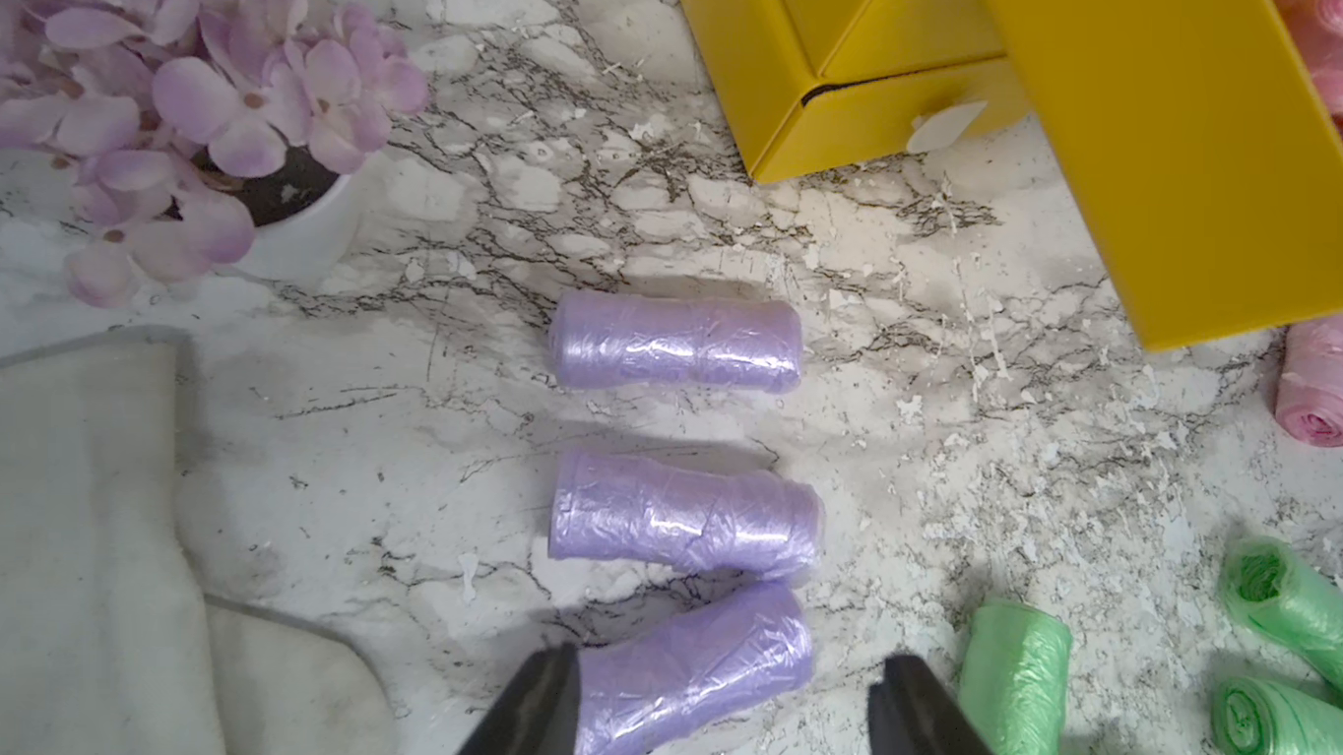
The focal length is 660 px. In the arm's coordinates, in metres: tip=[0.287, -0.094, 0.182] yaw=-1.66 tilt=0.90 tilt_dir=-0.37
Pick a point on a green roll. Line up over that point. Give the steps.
Green roll: at (1276, 594)
Where the gripper would land: (569, 626)
Gap right in the picture ~ 0.329 m
Gap up in the picture ~ 0.007 m
Picture right, in the arm's axes = (cos(yaw), sin(yaw)) = (cos(-1.66), sin(-1.66)) = (-0.089, -0.996)
Picture up, in the arm's axes = (-sin(yaw), cos(yaw)) = (0.996, -0.089)
Move = gap right * picture right + gap up * picture up = 0.329 * (-0.089, -0.996) + 0.007 * (0.996, -0.089) = (-0.022, -0.328) m
New position = tip + move = (0.287, -0.094) + (-0.022, -0.328) = (0.265, -0.422) m
Length of the move = sqrt((-0.022)**2 + (-0.328)**2) = 0.329 m
Lined up to begin with (within 0.02 m)? 0.329 >= 0.02, so no
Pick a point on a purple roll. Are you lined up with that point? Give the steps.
Purple roll: at (620, 339)
Where the gripper would land: (569, 626)
Gap right in the picture ~ 0.008 m
Gap up in the picture ~ 0.094 m
Picture right, in the arm's axes = (cos(yaw), sin(yaw)) = (cos(-1.66), sin(-1.66)) = (-0.089, -0.996)
Picture up, in the arm's axes = (-sin(yaw), cos(yaw)) = (0.996, -0.089)
Move = gap right * picture right + gap up * picture up = 0.008 * (-0.089, -0.996) + 0.094 * (0.996, -0.089) = (0.093, -0.016) m
New position = tip + move = (0.287, -0.094) + (0.093, -0.016) = (0.380, -0.110) m
Length of the move = sqrt(0.093**2 + (-0.016)**2) = 0.094 m
Lined up (within 0.02 m)? 0.094 >= 0.02, so no
